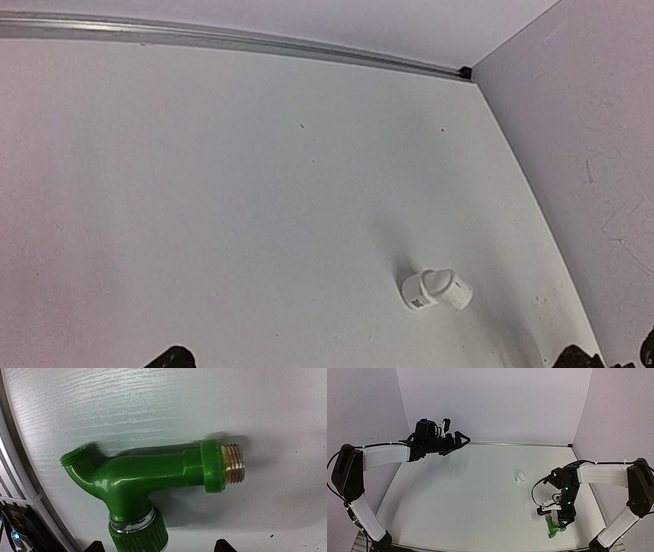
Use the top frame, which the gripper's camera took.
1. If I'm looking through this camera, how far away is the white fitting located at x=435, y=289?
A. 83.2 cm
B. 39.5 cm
B
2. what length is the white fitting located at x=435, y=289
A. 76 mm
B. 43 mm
A
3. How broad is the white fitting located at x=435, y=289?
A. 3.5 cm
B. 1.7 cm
A
